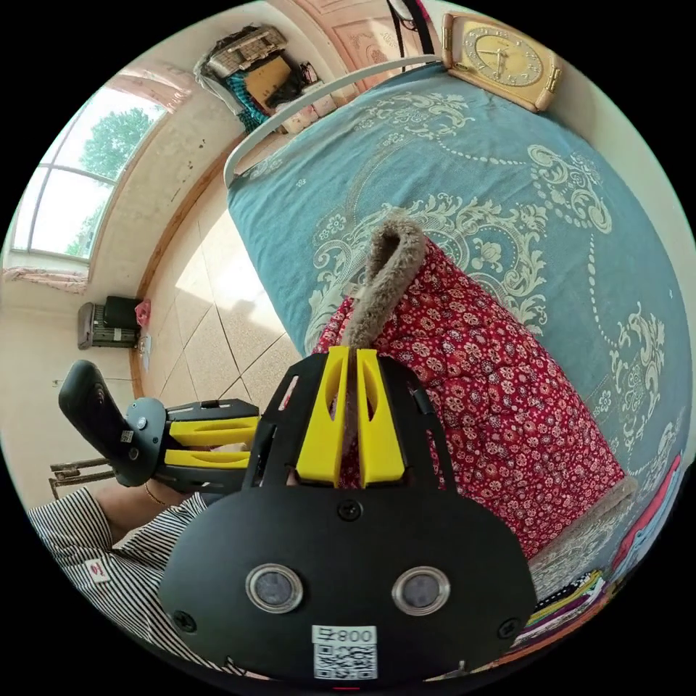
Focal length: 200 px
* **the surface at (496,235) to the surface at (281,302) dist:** 37 cm
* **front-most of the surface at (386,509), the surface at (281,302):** the surface at (386,509)
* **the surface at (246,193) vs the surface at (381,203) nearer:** the surface at (381,203)
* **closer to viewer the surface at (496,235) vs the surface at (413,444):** the surface at (413,444)
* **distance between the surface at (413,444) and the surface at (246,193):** 64 cm
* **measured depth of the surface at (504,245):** 23 cm
